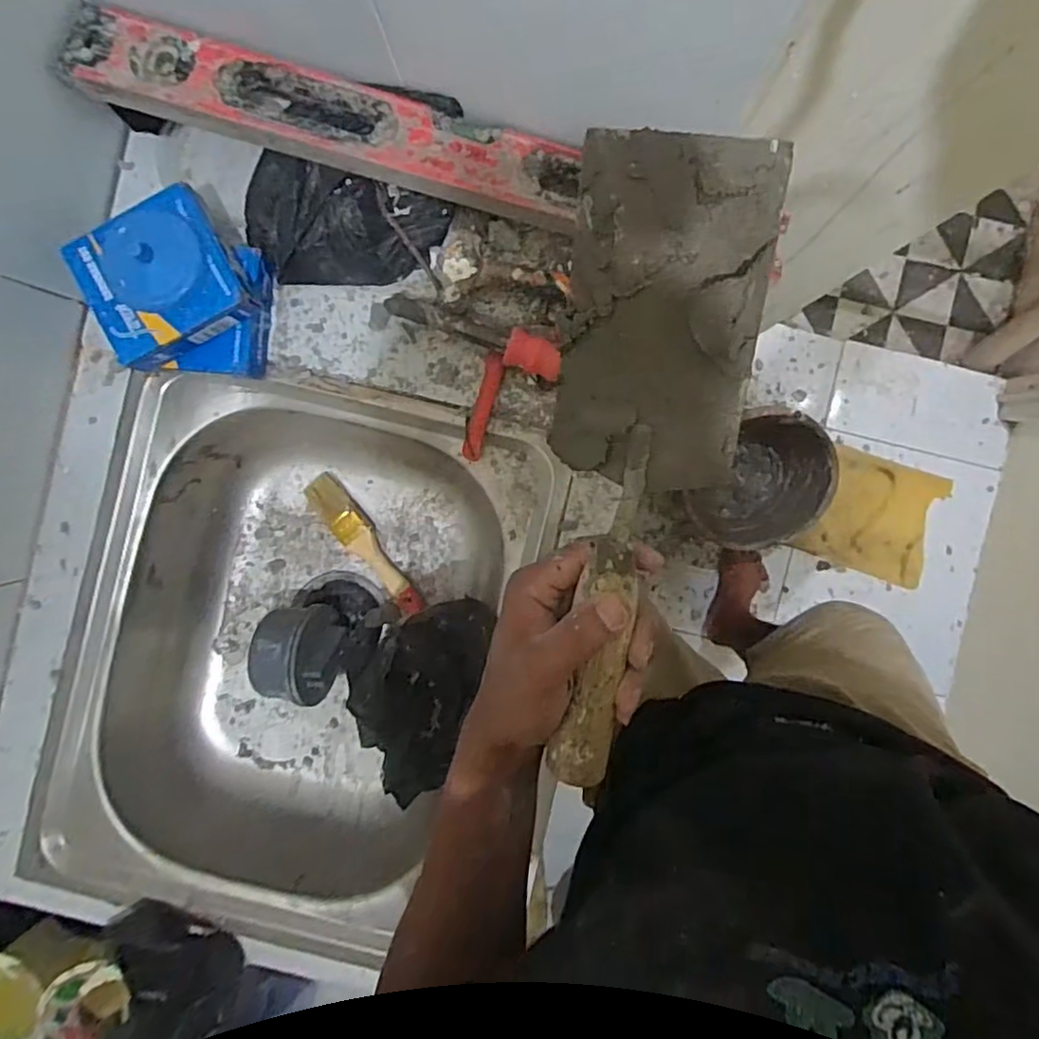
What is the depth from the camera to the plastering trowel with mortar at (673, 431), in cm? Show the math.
Edges: (665, 133), (586, 790)
True size across the line of sight: about 34.7 cm
Size in the image = sqrt((665 - 586)^2 + (790 - 133)^2) = 662 px
Focal length: about 650 px
Depth = focal length * true size / size in the image = 650 * 34.7 / 662 = 34.1 cm
